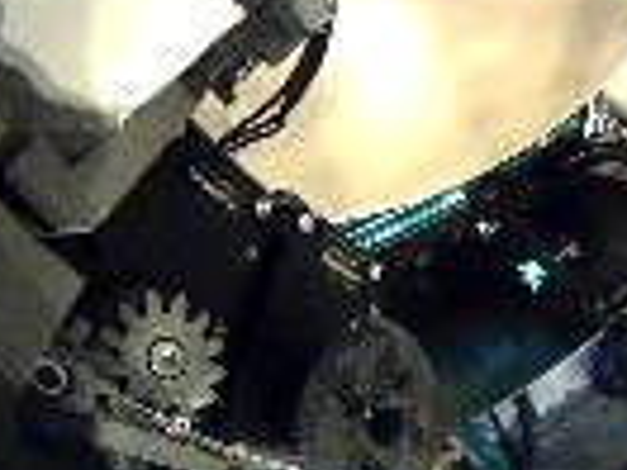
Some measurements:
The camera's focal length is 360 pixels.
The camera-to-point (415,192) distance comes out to 25.5 cm.
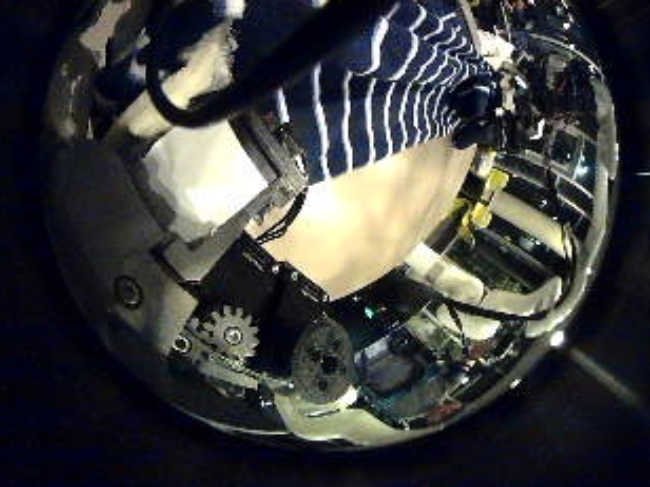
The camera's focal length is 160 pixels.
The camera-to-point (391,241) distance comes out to 33.7 cm.
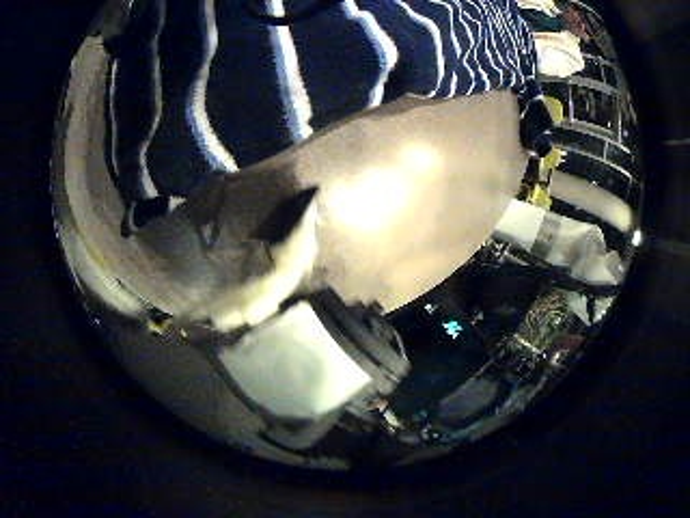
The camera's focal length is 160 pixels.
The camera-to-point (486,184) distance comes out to 12.6 cm.
